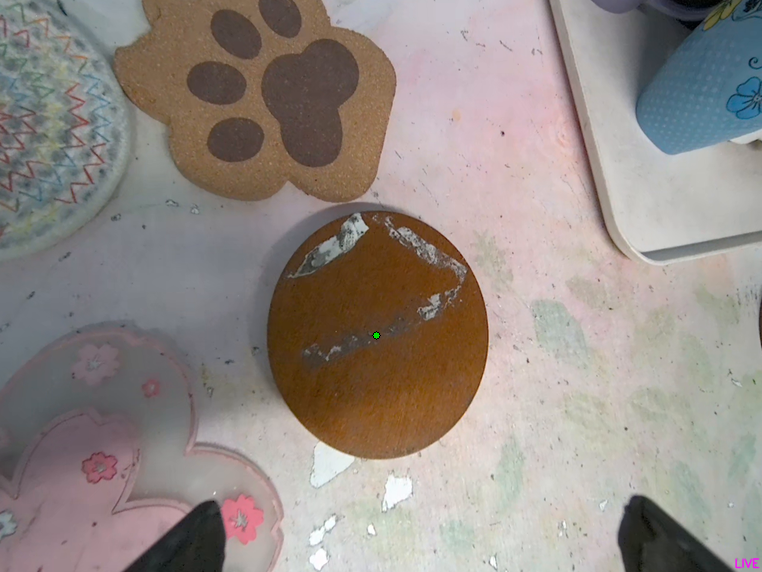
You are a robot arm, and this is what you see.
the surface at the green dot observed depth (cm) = 19.2
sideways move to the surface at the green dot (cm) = left by 2.0
